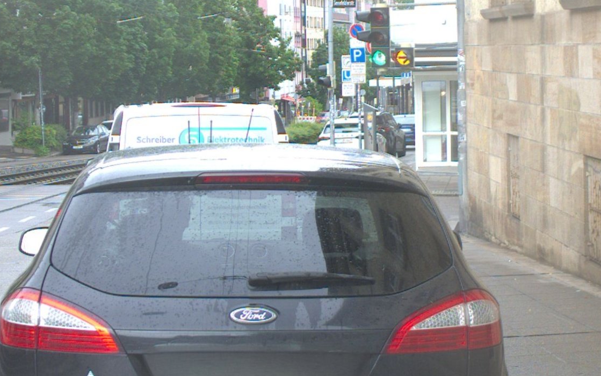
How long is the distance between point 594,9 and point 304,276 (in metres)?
11.2

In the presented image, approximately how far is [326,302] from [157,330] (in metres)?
0.52

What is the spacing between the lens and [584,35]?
1730cm

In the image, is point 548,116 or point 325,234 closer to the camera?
point 325,234

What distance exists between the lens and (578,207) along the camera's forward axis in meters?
18.0

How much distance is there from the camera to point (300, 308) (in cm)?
555

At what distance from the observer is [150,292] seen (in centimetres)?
558

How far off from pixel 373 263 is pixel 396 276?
0.30 feet

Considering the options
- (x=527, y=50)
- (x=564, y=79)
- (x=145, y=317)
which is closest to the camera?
(x=145, y=317)

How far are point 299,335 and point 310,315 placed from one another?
68 mm

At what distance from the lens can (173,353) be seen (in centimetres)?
542

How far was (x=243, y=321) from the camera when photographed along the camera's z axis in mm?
5540

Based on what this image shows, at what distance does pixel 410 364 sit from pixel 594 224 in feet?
38.4

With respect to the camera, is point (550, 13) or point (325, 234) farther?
point (550, 13)

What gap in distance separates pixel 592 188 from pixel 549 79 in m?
2.34

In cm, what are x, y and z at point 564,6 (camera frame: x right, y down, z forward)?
(263, -180, 1845)

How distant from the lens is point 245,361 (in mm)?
5529

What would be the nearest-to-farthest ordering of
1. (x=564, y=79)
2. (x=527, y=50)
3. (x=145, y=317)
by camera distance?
(x=145, y=317) → (x=564, y=79) → (x=527, y=50)

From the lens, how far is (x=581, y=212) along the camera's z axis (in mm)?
17649

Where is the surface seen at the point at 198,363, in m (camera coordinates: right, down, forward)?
(-0.31, 0.52, 5.54)

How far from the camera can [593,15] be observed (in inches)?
661

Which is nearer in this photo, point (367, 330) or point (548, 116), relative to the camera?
point (367, 330)

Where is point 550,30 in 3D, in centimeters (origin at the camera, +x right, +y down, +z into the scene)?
(259, -162, 1917)
